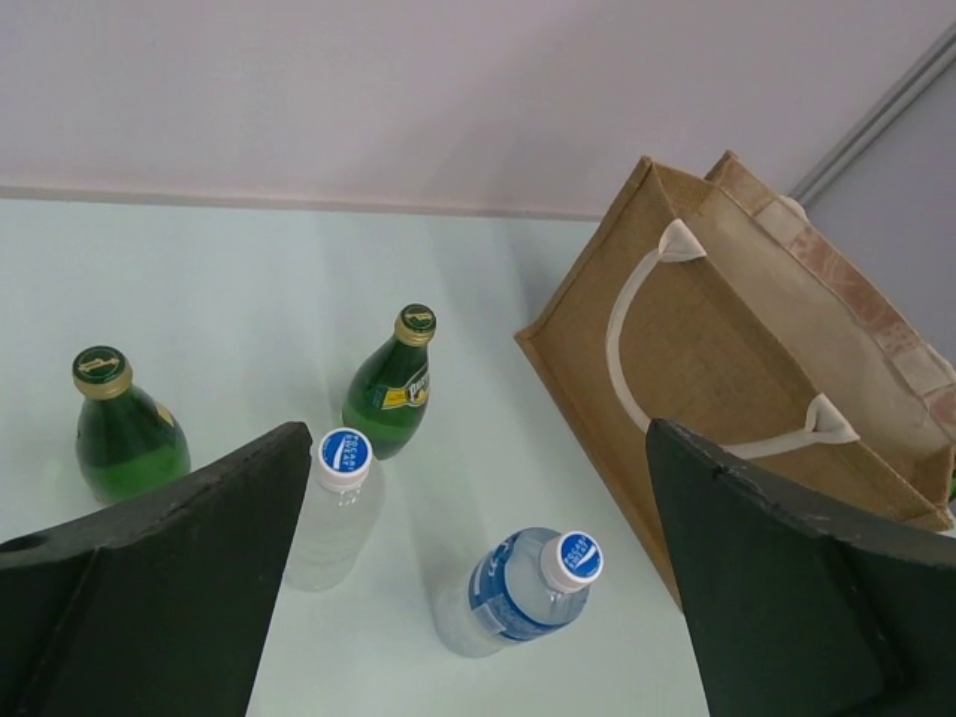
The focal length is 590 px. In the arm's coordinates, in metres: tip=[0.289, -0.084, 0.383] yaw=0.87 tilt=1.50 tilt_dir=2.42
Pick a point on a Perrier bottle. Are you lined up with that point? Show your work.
Perrier bottle: pixel (130, 441)
Going straight down, the gripper lands at: (335, 660)
Error right in the image ≈ -0.152 m
Error up in the image ≈ 0.098 m
Image right, in the arm's axes = (cos(yaw), sin(yaw)) = (cos(0.87), sin(0.87)) = (0.645, 0.764)
Image up, in the arm's axes = (-sin(yaw), cos(yaw)) = (-0.764, 0.645)
Move = error right × image right + error up × image up = -0.152 × (0.645, 0.764) + 0.098 × (-0.764, 0.645) = (-0.173, -0.053) m
Goal = tip + move = (0.289, -0.084) + (-0.173, -0.053) = (0.116, -0.137) m
Length of the move = √((-0.173)² + (-0.053)²) = 0.181 m
Lined up (within 0.02 m)? 0.181 ≥ 0.02, so no
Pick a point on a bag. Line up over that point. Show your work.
Bag: pixel (708, 312)
Going straight down, the gripper lands at: (335, 660)
Error right in the image ≈ 0.231 m
Error up in the image ≈ 0.218 m
Image right, in the arm's axes = (cos(yaw), sin(yaw)) = (cos(0.87), sin(0.87)) = (0.645, 0.764)
Image up, in the arm's axes = (-sin(yaw), cos(yaw)) = (-0.764, 0.645)
Move = error right × image right + error up × image up = 0.231 × (0.645, 0.764) + 0.218 × (-0.764, 0.645) = (-0.018, 0.317) m
Goal = tip + move = (0.289, -0.084) + (-0.018, 0.317) = (0.271, 0.233) m
Length of the move = √((-0.018)² + 0.317²) = 0.318 m
Lined up already (within 0.02 m)? 0.318 ≥ 0.02, so no
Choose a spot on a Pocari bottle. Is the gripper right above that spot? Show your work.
Pocari bottle: pixel (526, 590)
Going straight down, the gripper lands at: (335, 660)
Error right in the image ≈ 0.094 m
Error up in the image ≈ 0.018 m
Image right, in the arm's axes = (cos(yaw), sin(yaw)) = (cos(0.87), sin(0.87)) = (0.645, 0.764)
Image up, in the arm's axes = (-sin(yaw), cos(yaw)) = (-0.764, 0.645)
Move = error right × image right + error up × image up = 0.094 × (0.645, 0.764) + 0.018 × (-0.764, 0.645) = (0.047, 0.083) m
Goal = tip + move = (0.289, -0.084) + (0.047, 0.083) = (0.336, -0.001) m
Length of the move = √(0.047² + 0.083²) = 0.095 m
Lined up (within 0.02 m)? 0.095 ≥ 0.02, so no
